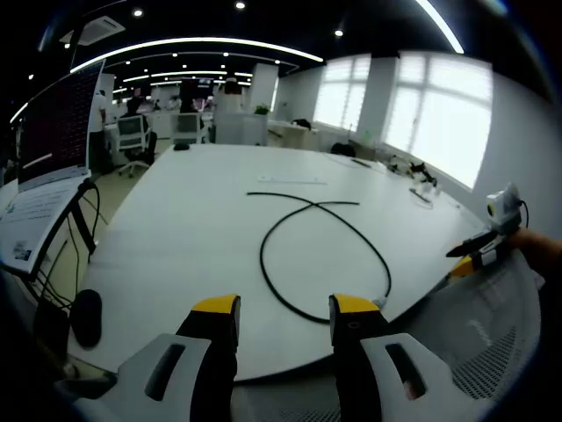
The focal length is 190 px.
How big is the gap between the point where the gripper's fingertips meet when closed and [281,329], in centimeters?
16.4

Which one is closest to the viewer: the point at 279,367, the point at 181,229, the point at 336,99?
the point at 279,367

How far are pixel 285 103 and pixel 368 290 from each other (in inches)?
248.26

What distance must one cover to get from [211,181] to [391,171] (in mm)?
1811

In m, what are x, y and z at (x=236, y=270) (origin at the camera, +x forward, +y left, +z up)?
(0.314, 0.084, -0.103)

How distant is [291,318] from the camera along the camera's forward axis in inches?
9.99

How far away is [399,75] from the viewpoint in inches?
77.58

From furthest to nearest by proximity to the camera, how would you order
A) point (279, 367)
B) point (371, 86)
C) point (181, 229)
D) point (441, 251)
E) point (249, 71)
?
point (249, 71) > point (371, 86) > point (441, 251) > point (181, 229) > point (279, 367)

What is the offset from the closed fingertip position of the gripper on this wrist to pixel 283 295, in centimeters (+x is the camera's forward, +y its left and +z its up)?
(17.5, 0.5, -8.1)

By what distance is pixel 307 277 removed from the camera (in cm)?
33.7

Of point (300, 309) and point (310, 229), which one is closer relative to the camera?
point (300, 309)

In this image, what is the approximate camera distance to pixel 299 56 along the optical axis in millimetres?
3841

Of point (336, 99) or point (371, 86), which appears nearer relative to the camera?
point (371, 86)

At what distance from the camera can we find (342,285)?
1.092 feet

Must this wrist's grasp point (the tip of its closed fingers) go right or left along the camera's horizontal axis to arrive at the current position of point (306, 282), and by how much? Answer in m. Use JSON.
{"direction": "right", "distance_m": 0.039}

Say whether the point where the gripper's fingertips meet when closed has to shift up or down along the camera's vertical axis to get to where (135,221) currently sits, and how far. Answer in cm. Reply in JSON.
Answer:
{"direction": "up", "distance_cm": 3.8}

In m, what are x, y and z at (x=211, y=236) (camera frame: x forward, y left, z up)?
(0.375, 0.155, -0.050)

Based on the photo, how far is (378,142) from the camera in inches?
100.78

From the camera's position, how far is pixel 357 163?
1568 mm

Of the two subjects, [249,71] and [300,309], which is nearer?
[300,309]

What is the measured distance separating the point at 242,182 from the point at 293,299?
0.463 metres

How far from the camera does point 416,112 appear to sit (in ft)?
6.159

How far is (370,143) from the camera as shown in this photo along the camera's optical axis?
8.748ft

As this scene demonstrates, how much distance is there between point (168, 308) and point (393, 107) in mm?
3307

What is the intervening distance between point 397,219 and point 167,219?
812 millimetres

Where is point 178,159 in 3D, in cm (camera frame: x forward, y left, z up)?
(72.9, 48.0, 24.2)

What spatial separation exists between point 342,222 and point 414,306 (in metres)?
0.325
